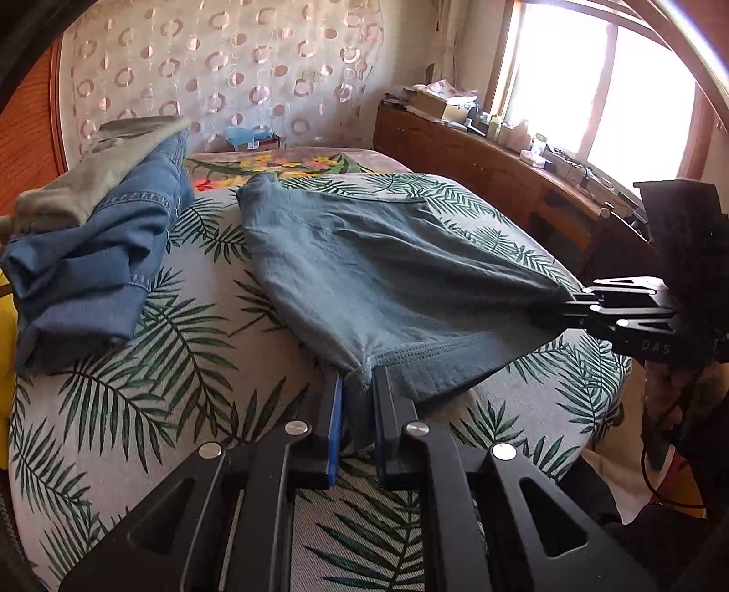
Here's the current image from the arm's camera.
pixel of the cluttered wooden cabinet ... (501, 164)
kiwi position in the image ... Not found.
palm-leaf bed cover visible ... Yes.
